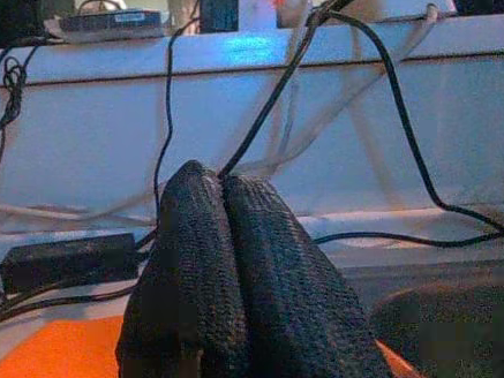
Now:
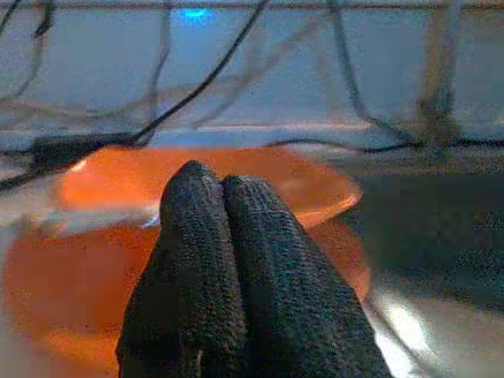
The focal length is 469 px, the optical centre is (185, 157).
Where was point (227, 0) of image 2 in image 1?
[245, 64]
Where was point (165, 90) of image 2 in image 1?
hidden
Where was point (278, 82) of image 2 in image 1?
[318, 162]
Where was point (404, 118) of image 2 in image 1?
[487, 199]
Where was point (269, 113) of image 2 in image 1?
[308, 202]
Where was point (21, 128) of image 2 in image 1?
out of view
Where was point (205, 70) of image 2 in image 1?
[222, 153]
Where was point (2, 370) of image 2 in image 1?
out of view
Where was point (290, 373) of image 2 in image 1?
on the gripper
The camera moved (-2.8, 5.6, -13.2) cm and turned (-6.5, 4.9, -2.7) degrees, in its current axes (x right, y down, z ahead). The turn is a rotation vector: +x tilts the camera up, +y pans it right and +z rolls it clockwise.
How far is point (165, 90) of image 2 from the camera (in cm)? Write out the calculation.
Same point in image 1: hidden, so can't triangulate
Estimated depth ≈ 60.6 cm
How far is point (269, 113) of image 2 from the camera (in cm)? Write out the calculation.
Same point in image 1: (308, 202)
Lens distortion: small
Corrected for the turn = (308, 202) rotated by (6.5, -4.9, 2.7) degrees = (264, 153)
Shift in y = 153 - 113 = 40 px
Pixels from centre = 153 - 157 = -4 px
Depth = (focal length * move down - pixels from centre * move ahead) / shift = (469 * 5.6 - (-4) * (-13.2)) / 40 = (2626.4 - 52.8) / 40 = 2573.6 / 40 = 64.3 cm
